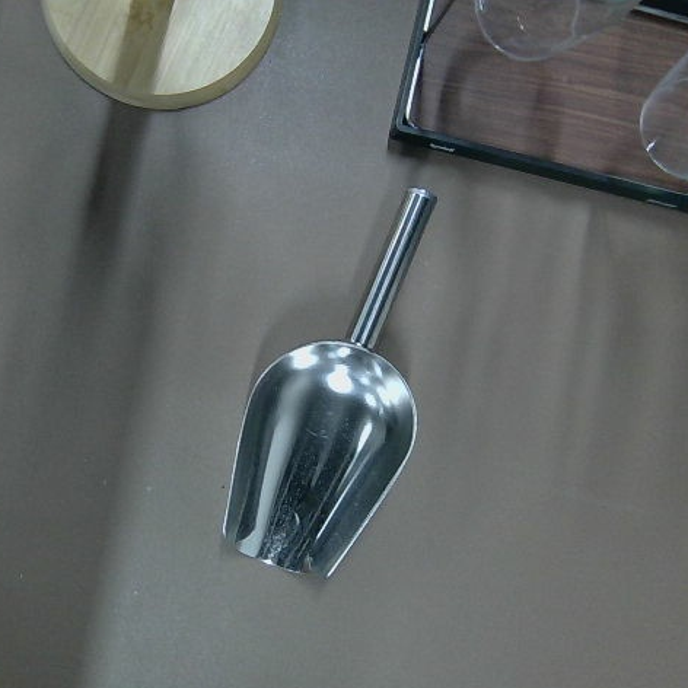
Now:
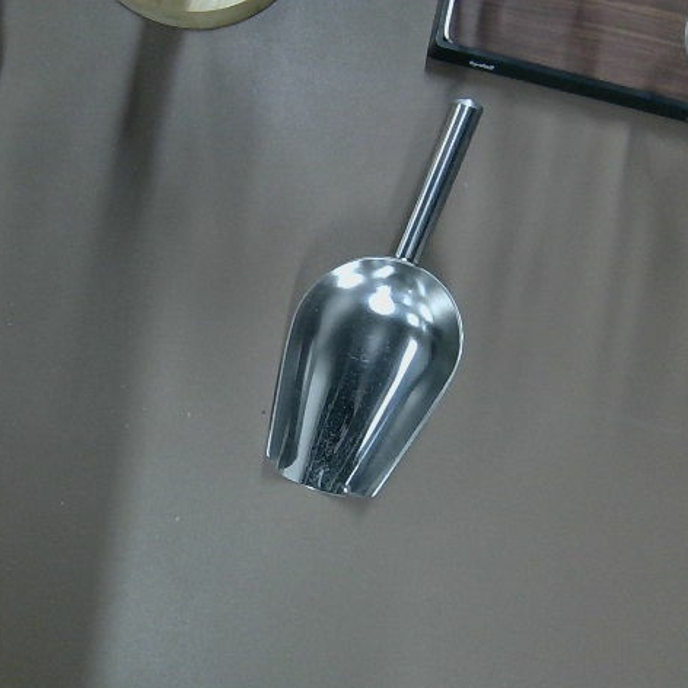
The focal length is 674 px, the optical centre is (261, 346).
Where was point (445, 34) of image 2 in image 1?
[406, 117]
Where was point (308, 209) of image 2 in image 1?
[270, 286]
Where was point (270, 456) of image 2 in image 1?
[226, 533]
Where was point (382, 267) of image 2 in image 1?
[339, 349]
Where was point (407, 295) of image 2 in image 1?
[364, 374]
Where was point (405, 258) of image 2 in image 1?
[360, 343]
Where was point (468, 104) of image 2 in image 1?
[422, 194]
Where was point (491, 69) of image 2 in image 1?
[452, 151]
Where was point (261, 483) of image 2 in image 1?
[219, 557]
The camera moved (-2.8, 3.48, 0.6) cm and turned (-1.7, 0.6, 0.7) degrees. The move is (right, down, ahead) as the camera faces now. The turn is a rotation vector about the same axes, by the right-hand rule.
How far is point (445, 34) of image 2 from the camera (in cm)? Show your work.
In image 1: (406, 117)
Lens distortion: small
Without the rotation = (406, 117) rotated by (1.7, -0.6, -0.7) degrees = (397, 93)
Parallax in y = 93 - 34 = 59 px
Pixels from centre = 93 - 346 = -253 px
Depth = (focal length * move down - pixels from centre * move ahead) / parallax = (674 * 3.48 - (-253) * 0.6) / 59 = (2345.52 - (-151.8)) / 59 = 2497.32 / 59 = 42.3 cm
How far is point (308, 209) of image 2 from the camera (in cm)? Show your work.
In image 1: (270, 286)
Lens distortion: small
Without the rotation = (270, 286) rotated by (1.7, -0.6, -0.7) degrees = (262, 266)
Parallax in y = 266 - 209 = 57 px
Pixels from centre = 266 - 346 = -80 px
Depth = (focal length * move down - pixels from centre * move ahead) / parallax = (674 * 3.48 - (-80) * 0.6) / 57 = (2345.52 - (-48)) / 57 = 2393.52 / 57 = 42.0 cm
